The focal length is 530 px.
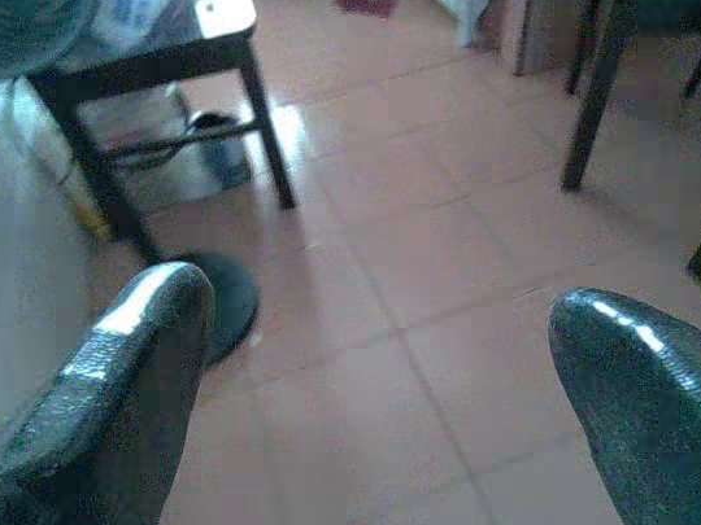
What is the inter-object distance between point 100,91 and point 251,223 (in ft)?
1.29

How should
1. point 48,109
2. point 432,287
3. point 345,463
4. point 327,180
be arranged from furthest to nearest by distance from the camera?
point 327,180 > point 432,287 > point 345,463 > point 48,109

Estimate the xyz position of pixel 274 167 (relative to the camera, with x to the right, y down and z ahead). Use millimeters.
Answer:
(-153, -191, 1065)

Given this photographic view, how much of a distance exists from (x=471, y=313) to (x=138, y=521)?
905mm

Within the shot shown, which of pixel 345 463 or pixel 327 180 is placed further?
pixel 327 180

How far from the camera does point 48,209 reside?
966 mm

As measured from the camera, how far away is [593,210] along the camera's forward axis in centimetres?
106.7

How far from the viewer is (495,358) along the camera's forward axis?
883mm

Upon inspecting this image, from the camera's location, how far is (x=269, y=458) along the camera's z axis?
0.82 meters

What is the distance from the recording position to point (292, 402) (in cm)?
86.9

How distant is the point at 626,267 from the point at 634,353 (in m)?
1.00

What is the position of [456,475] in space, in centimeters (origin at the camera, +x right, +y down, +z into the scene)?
(15.6, 31.4, 77.5)

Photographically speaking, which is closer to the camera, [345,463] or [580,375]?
[580,375]

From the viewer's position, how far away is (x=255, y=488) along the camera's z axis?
0.80 meters

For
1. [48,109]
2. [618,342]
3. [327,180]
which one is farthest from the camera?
[327,180]

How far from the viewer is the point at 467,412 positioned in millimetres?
832

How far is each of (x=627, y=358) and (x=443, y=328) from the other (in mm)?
865

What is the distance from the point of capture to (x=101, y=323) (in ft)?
0.24

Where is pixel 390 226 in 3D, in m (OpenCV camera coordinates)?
(0.081, -0.075, 1.096)

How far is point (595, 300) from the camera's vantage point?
0.298 ft

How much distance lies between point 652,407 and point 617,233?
1.06 meters

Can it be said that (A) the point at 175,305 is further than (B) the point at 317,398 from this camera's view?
No

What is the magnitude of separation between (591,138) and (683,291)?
0.33m
